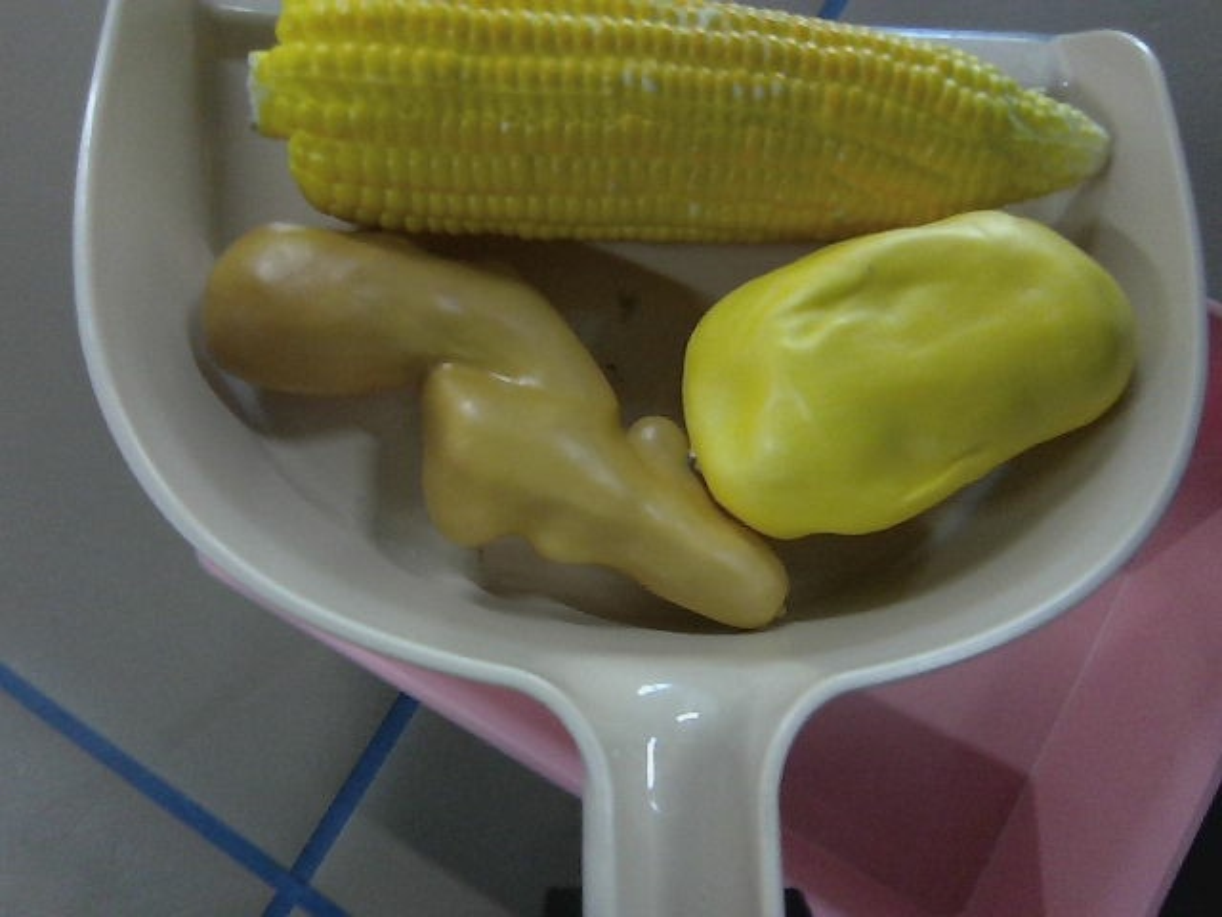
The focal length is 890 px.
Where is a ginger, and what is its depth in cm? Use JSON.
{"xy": [552, 459], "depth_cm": 17.2}
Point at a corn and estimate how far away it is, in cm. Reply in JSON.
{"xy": [669, 125], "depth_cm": 17.0}
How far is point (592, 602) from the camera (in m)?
0.194
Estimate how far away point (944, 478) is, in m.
0.167
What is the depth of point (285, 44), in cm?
16.0
